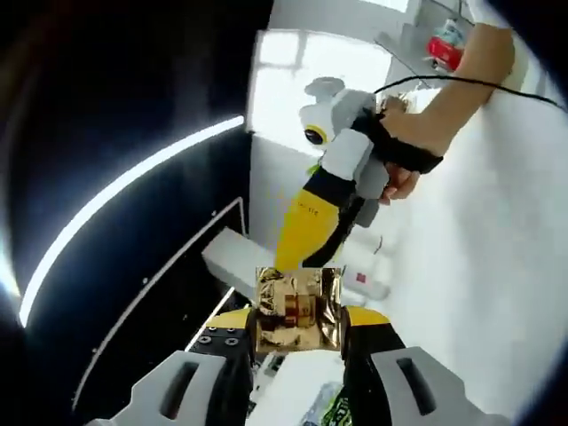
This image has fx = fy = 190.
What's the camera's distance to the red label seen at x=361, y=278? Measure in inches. Approx. 10.9 in.
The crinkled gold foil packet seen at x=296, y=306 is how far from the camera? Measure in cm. Approx. 10.5 cm.
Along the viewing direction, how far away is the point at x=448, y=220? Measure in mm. Approx. 165 mm.
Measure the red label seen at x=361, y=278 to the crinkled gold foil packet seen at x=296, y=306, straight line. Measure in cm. Approx. 20.7 cm.
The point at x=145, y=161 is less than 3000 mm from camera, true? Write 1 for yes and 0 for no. 1
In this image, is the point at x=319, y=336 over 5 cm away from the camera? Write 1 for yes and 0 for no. 1
